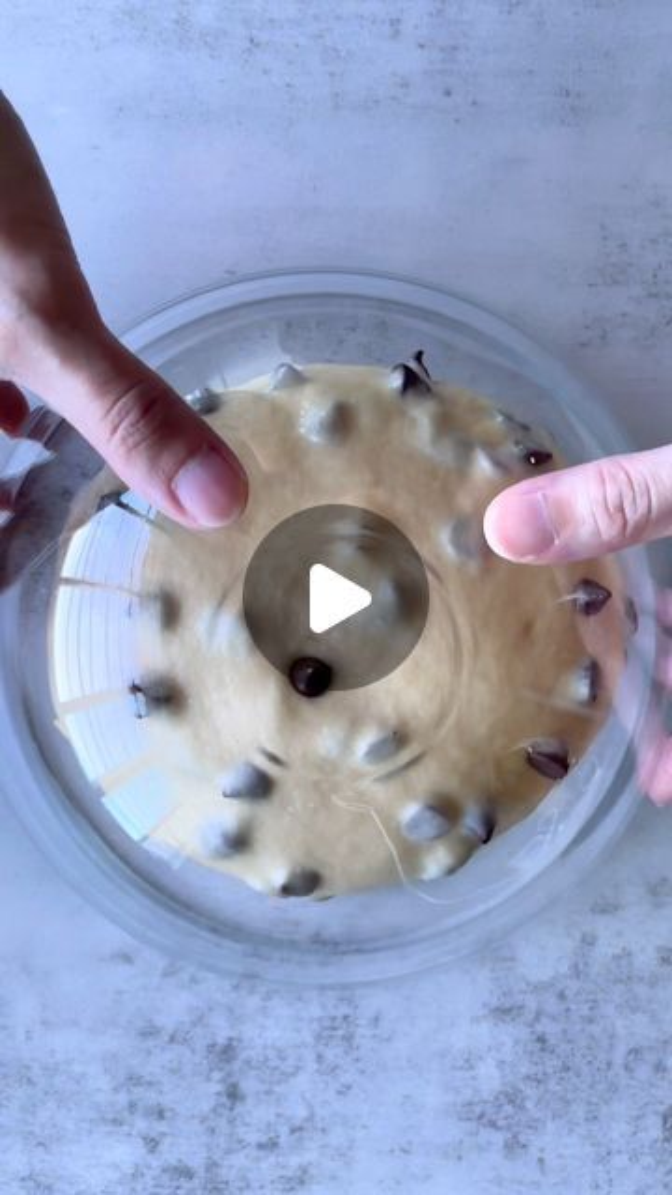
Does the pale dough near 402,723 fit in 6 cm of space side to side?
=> No.
